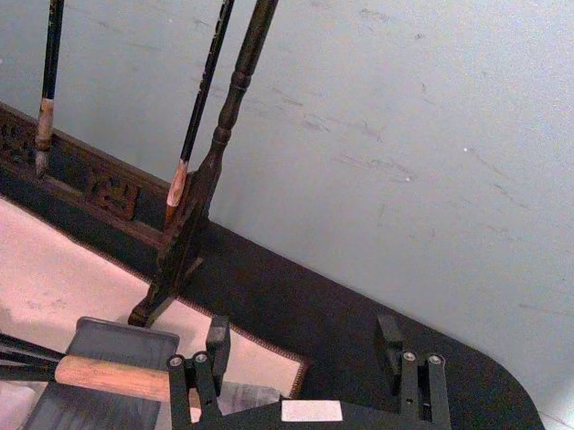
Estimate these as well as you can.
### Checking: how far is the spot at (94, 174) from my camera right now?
Maybe 0.301 m.

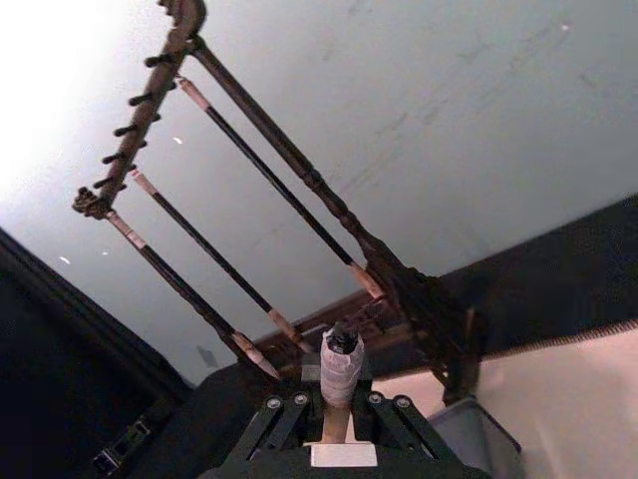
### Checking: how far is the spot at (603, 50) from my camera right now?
Maybe 0.299 m.

